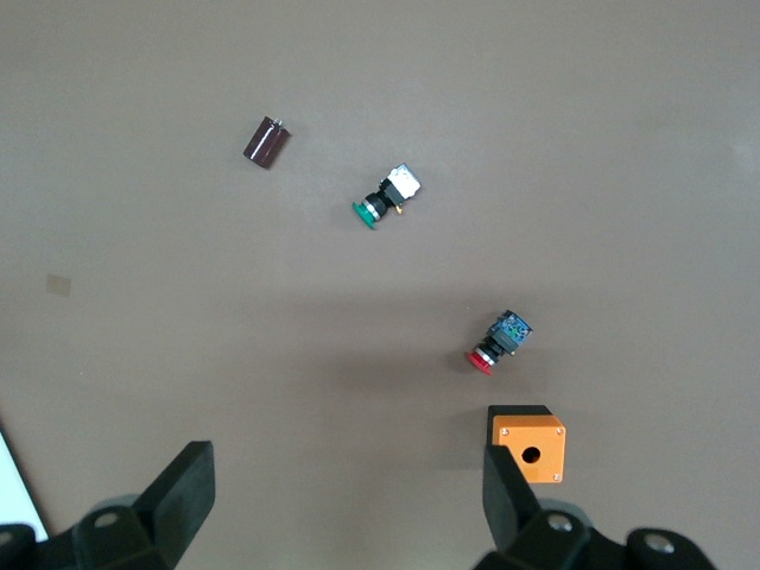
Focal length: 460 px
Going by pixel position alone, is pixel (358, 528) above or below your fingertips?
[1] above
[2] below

2

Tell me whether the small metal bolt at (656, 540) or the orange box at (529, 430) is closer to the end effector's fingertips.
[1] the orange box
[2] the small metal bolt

2

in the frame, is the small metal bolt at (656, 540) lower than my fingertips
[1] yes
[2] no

1

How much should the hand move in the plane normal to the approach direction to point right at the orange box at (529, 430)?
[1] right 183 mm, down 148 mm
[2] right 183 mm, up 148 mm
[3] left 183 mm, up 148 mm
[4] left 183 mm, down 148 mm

1

